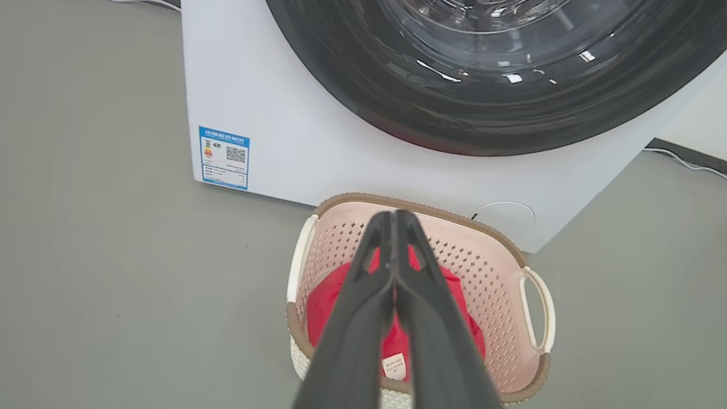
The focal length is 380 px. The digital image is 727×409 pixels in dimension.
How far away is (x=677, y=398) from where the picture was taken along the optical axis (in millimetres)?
570

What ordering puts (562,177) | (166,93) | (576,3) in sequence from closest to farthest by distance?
(576,3), (562,177), (166,93)

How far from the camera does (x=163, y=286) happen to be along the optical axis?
521mm

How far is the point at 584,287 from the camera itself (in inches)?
26.29

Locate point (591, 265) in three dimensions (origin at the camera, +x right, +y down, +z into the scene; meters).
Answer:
(0.436, 0.118, 0.704)

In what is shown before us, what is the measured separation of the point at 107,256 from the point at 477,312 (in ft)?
1.66

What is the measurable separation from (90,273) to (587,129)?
639mm

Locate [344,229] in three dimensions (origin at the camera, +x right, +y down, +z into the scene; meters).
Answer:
(-0.025, 0.032, 0.522)

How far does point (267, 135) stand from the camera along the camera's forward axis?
1.721 ft

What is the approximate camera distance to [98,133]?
0.65 metres

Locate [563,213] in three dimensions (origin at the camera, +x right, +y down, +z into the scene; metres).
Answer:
(0.323, 0.015, 0.590)

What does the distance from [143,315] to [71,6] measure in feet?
2.66

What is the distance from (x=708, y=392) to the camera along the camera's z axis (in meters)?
0.59

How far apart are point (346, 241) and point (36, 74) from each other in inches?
26.28

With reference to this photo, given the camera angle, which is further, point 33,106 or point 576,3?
point 33,106

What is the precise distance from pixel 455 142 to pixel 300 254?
226 millimetres

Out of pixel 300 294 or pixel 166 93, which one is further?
pixel 166 93

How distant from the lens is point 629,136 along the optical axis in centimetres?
46.5

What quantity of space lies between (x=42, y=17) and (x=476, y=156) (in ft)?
3.18

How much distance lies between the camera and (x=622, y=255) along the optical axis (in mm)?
738

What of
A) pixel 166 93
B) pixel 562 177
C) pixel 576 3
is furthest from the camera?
pixel 166 93

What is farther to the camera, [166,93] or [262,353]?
[166,93]

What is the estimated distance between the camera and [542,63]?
39.5cm
